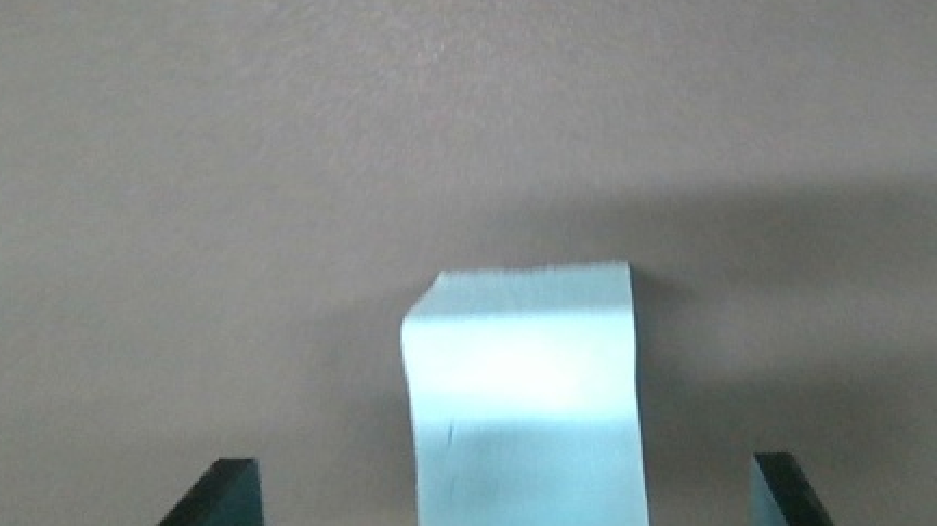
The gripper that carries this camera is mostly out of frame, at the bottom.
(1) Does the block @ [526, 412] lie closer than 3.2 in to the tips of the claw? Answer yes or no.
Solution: yes
